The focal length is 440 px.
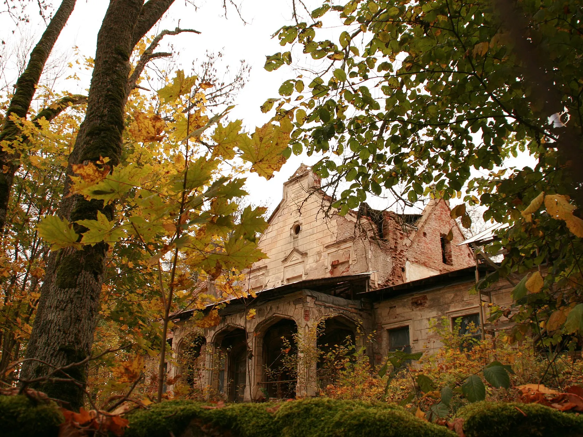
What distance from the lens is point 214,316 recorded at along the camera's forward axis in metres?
1.90

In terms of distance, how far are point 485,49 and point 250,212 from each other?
7.81ft

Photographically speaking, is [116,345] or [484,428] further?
[116,345]

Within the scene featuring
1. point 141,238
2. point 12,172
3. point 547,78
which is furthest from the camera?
point 12,172

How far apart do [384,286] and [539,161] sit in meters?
13.0

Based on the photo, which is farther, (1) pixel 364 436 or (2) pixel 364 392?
(2) pixel 364 392

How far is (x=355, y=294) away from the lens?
14.7 meters

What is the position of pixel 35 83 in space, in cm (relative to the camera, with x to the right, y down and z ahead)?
(-462, -244, 813)

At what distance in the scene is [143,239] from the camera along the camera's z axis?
156 cm

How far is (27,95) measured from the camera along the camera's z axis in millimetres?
8028

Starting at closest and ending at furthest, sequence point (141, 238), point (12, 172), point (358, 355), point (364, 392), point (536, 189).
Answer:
point (141, 238), point (536, 189), point (12, 172), point (364, 392), point (358, 355)

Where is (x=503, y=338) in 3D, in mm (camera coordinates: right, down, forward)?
(3698, 2093, 7581)

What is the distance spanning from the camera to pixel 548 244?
3.97 m

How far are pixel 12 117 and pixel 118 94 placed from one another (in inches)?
210

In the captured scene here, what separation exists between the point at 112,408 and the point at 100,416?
0.19m

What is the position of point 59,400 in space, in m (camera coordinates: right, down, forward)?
(-0.65, 0.51, 1.25)

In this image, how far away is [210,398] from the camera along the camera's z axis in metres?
11.7

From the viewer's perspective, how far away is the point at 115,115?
10.5 ft

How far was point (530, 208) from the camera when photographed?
5.83 ft

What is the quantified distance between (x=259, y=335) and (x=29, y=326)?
995 centimetres

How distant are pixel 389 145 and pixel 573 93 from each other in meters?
1.97

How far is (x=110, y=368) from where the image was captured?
5.70 ft
